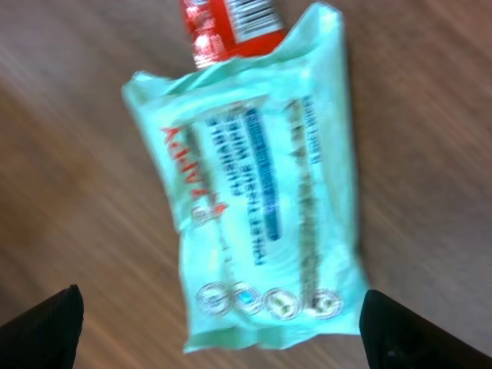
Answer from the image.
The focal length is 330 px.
(1) how far till the fingertips are even with the red packet at [235, 26]
(in millimetres) Just the number.
Solution: 60
(2) how far till the fingertips are even with the mint-green wipes packet at [246, 128]
(in millimetres) Just the number.
Solution: 38
(3) how much to move the arm left or right and up or down so it lines up with the red packet at [235, 26]
(in millimetres) Just the number. Use signs: + is right and down.
Solution: [5, -73]
(4) Need the vertical delta between the gripper's pointing axis and the mint-green wipes packet at [246, 128] in end-effector coordinates. (in millimetres) Just the number. Positive means down.
Solution: -41
